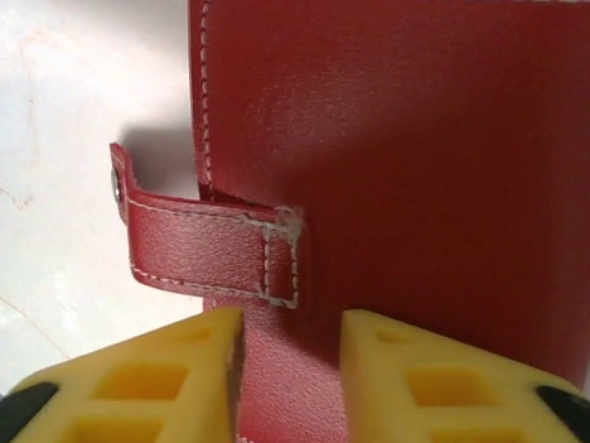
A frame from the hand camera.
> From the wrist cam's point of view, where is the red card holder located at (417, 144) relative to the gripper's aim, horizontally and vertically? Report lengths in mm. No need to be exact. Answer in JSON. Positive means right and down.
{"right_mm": 19, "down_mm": -38}
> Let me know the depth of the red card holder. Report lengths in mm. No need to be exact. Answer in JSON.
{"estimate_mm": 79}
